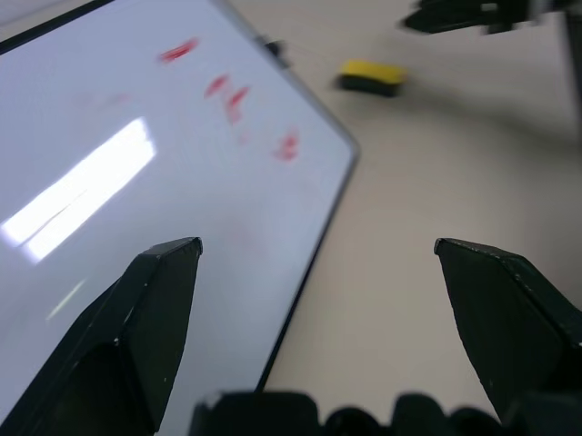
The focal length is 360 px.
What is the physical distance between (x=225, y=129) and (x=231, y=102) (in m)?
0.024

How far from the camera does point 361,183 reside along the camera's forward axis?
282 mm

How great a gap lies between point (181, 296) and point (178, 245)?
13 mm

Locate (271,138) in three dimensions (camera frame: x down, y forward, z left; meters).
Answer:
(-0.056, 0.249, 0.014)

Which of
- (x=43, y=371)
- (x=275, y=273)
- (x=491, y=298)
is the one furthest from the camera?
(x=275, y=273)

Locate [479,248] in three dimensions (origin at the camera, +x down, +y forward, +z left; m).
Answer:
(0.007, 0.084, -0.045)

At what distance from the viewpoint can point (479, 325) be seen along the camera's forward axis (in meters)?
0.082

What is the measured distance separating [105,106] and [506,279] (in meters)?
0.188

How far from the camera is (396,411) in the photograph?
6.0 centimetres

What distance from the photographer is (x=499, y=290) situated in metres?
0.075

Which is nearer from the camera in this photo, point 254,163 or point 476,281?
point 476,281

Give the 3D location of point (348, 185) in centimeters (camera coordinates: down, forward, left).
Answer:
(-2.6, 28.1, -4.5)

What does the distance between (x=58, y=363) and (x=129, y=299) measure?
14mm

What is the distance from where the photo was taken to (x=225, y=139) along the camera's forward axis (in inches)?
8.75

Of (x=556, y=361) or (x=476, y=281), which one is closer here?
(x=556, y=361)

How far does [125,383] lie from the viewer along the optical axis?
6.2 cm

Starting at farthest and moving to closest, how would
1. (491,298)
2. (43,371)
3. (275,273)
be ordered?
(275,273), (491,298), (43,371)

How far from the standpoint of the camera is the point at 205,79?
0.229m

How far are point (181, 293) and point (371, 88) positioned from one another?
32.8 cm

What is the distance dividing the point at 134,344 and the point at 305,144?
224 mm

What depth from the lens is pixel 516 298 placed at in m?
0.069

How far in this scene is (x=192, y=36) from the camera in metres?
0.234
